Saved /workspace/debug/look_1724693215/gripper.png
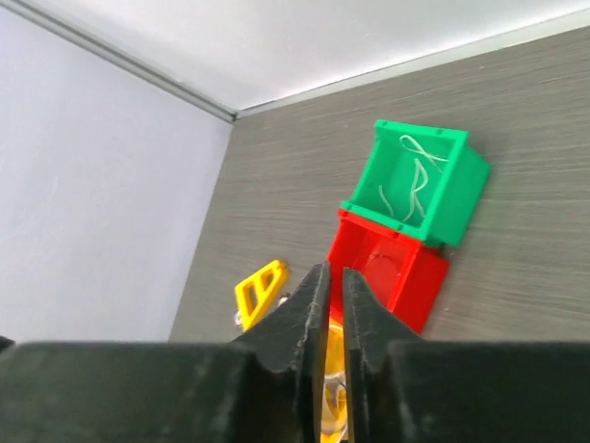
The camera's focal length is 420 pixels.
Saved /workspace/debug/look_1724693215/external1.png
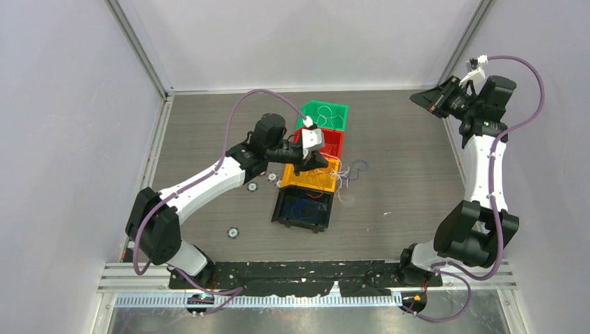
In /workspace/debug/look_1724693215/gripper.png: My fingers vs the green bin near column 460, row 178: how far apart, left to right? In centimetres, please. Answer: 12.8 centimetres right
